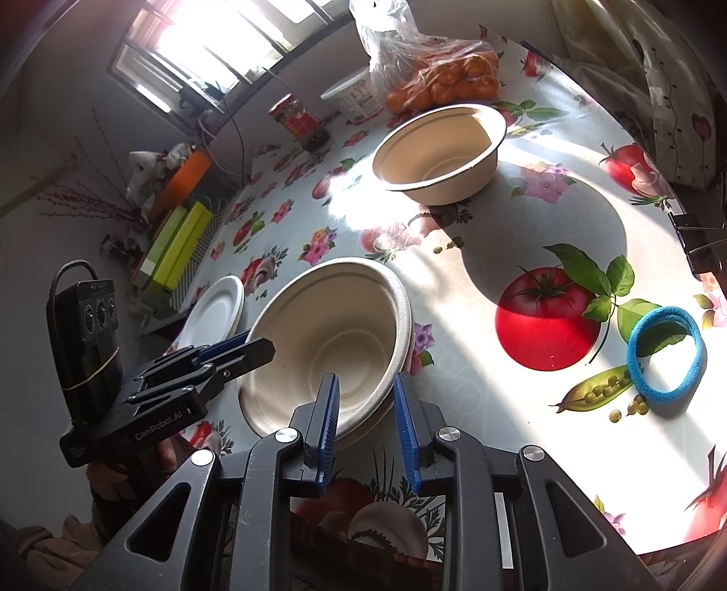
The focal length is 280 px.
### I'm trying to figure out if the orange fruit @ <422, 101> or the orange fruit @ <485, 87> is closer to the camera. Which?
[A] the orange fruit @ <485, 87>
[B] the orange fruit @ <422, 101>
[A] the orange fruit @ <485, 87>

